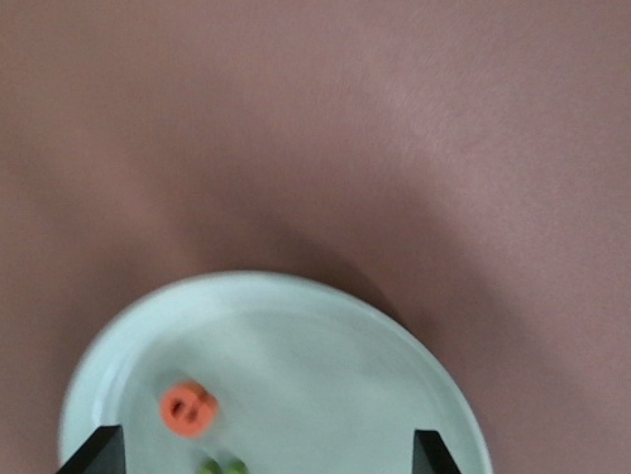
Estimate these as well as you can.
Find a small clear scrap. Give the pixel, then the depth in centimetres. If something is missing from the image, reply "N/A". N/A
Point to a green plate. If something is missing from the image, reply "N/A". (404,373)
